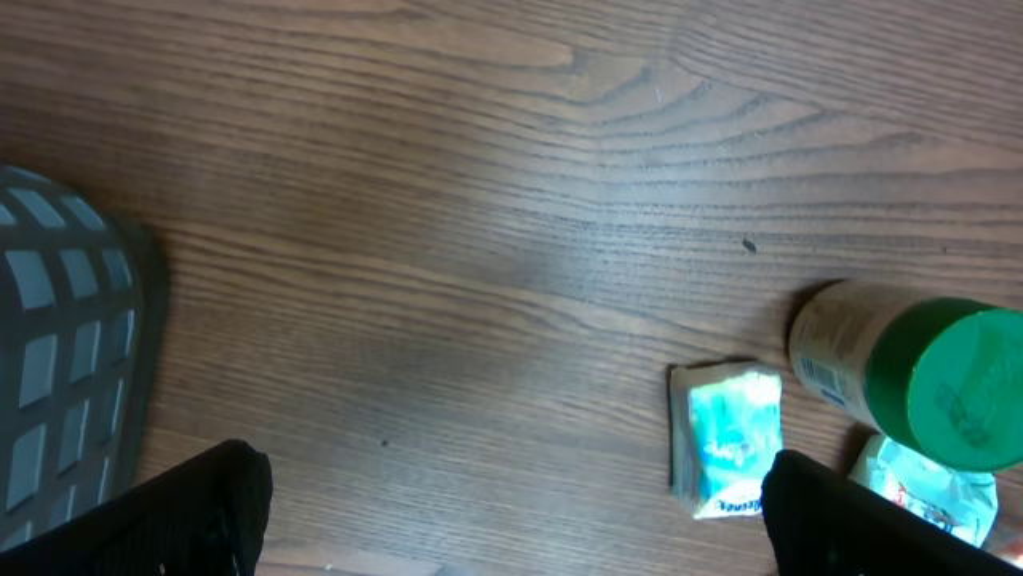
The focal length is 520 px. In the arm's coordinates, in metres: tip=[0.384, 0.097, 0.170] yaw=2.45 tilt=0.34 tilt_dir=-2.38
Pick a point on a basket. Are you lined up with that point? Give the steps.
Basket: at (66, 368)
Spot straight below the gripper: (497, 314)
Error right in the picture ≈ -0.153 m
Error up in the picture ≈ -0.006 m
Picture right, in the arm's axes = (cos(yaw), sin(yaw)) = (cos(2.45), sin(2.45)) = (-0.770, 0.638)
Picture up, in the arm's axes = (-sin(yaw), cos(yaw)) = (-0.638, -0.770)
Move = error right × picture right + error up × picture up = -0.153 × (-0.770, 0.638) + (-0.006) × (-0.638, -0.770) = (0.122, -0.093) m
Goal = tip + move = (0.384, 0.097) + (0.122, -0.093) = (0.506, 0.004) m
Length of the move = √(0.122² + (-0.093)²) = 0.153 m
Lined up (within 0.02 m)? 0.153 ≥ 0.02, so no
